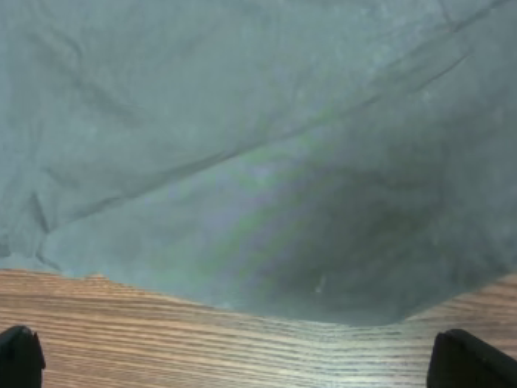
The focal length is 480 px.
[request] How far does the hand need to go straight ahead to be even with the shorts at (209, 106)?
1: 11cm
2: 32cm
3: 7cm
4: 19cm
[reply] 4: 19cm
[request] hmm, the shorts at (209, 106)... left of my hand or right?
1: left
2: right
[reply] 1: left
